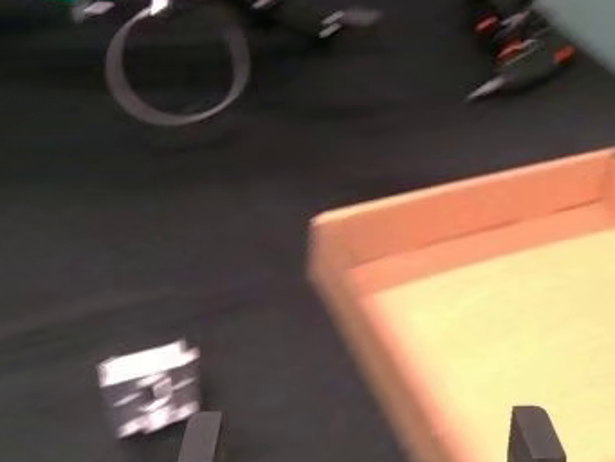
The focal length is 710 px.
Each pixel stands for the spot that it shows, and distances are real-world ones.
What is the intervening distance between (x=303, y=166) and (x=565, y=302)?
0.178m

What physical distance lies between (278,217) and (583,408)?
192 millimetres

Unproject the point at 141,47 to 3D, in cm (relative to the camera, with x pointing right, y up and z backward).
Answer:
(-13.0, 14.4, -55.1)

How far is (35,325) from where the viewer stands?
1.154ft

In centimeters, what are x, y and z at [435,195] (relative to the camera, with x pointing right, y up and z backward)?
(7.0, 2.0, -38.7)

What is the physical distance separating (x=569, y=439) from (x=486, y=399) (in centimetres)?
4.0

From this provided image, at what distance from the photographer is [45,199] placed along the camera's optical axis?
1.376ft

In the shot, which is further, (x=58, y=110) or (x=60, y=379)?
(x=58, y=110)

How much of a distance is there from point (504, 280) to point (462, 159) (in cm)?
11.3

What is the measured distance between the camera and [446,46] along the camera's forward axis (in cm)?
59.4

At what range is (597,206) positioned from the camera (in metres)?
0.447

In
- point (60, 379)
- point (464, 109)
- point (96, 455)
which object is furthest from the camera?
point (464, 109)

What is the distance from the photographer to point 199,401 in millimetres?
327

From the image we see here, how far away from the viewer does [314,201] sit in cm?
43.5

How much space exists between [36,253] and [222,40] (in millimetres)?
260

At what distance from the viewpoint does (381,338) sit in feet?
1.039

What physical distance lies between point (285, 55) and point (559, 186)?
9.71 inches

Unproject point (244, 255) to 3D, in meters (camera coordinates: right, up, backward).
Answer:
(-0.035, -0.013, -0.397)

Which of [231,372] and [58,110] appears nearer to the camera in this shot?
[231,372]

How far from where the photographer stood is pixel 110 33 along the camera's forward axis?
0.566 meters

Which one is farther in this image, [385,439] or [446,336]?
[446,336]

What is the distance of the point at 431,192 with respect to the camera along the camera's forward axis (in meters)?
0.386

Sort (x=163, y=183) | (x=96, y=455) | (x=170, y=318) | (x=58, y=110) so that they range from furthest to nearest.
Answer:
1. (x=58, y=110)
2. (x=163, y=183)
3. (x=170, y=318)
4. (x=96, y=455)
